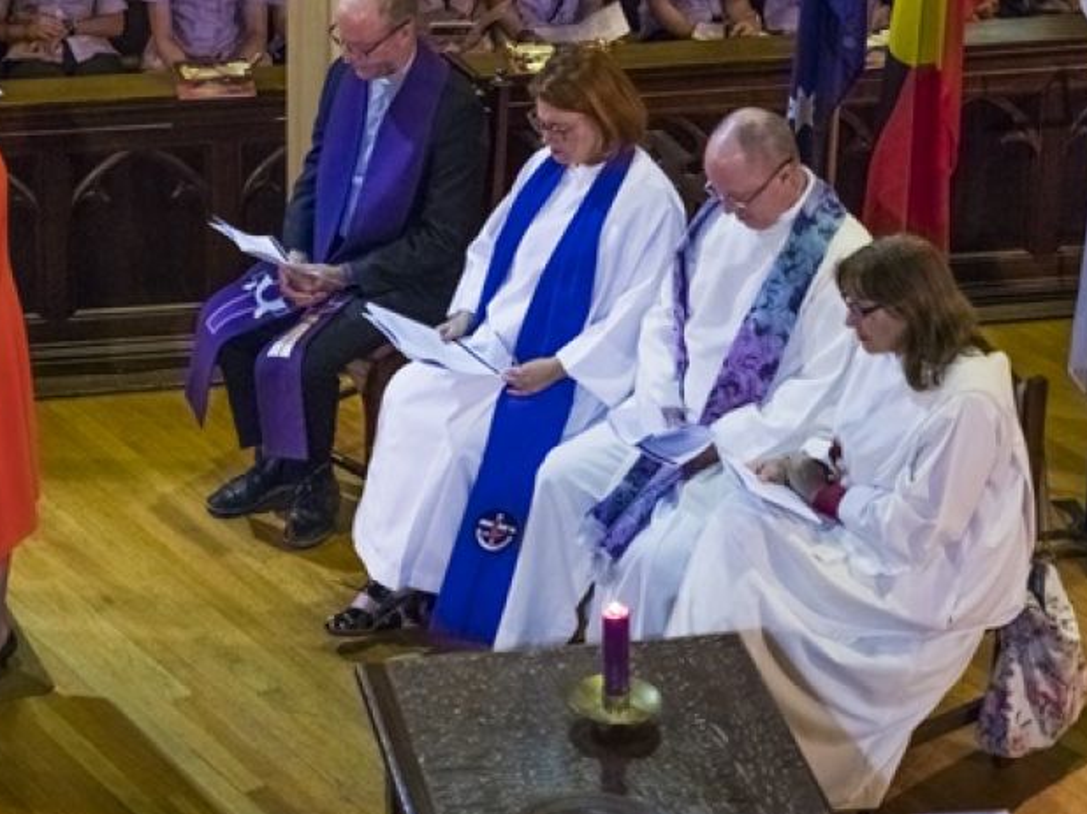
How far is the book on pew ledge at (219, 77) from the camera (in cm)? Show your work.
Endpoints: (175, 83), (254, 78)
Real size ~ 20.6 cm
Size in pixels = sqrt((254 - 175)**2 + (83 - 78)**2) = 79 px
Focal length ~ 2800 px
Depth = focal length * real size / size in pixels = 2800 * 20.6 / 79 = 730.1 cm
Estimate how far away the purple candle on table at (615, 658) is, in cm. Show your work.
Endpoints: (616, 603), (615, 700)
Real size ~ 14.7 cm
Size in pixels = sqrt((616 - 615)**2 + (700 - 603)**2) = 97 px
Depth = focal length * real size / size in pixels = 2800 * 14.7 / 97 = 424.3 cm
